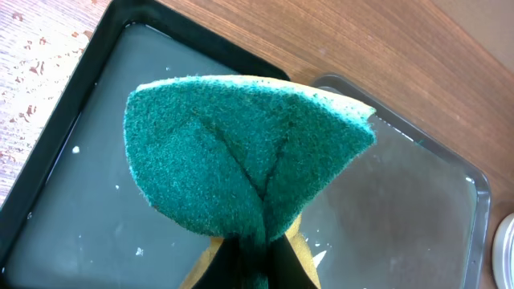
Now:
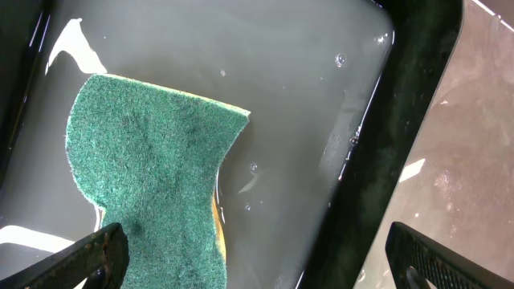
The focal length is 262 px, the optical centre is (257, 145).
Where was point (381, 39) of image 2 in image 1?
hidden
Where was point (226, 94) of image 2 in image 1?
hidden
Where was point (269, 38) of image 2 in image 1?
hidden
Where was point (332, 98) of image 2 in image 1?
hidden
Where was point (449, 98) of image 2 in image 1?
hidden
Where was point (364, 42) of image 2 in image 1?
hidden
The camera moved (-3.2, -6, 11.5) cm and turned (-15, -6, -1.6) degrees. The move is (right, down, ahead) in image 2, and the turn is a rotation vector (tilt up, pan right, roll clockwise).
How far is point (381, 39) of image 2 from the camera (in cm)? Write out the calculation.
Same point in image 1: hidden, so can't triangulate
Depth: about 16.3 cm
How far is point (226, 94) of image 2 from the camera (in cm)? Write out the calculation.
Same point in image 1: hidden, so can't triangulate
Depth: about 14.3 cm
